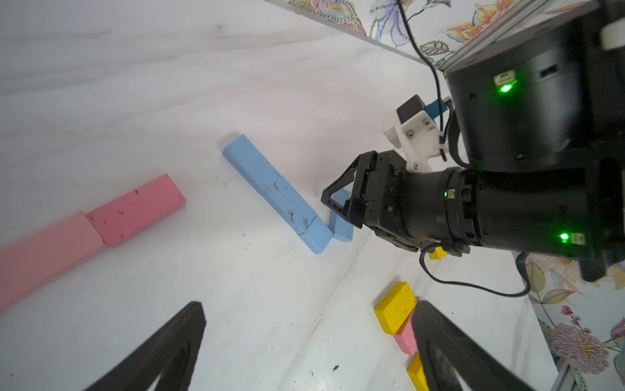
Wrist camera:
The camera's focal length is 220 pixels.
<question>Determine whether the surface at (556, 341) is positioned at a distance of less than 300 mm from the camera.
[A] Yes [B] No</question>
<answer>[B] No</answer>
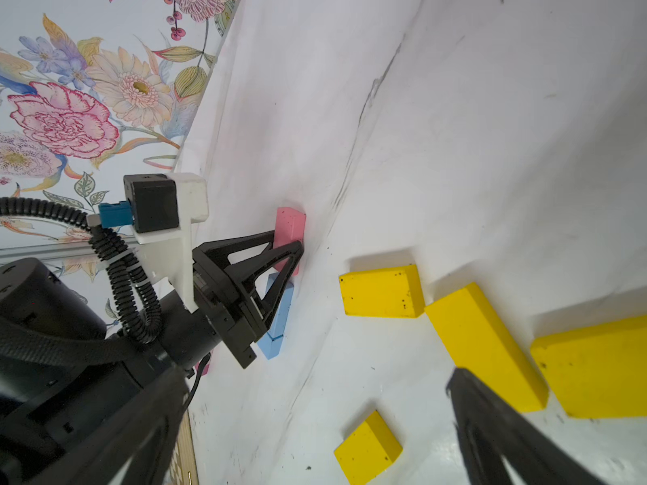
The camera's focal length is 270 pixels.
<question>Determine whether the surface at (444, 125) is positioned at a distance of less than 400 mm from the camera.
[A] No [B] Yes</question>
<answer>[B] Yes</answer>
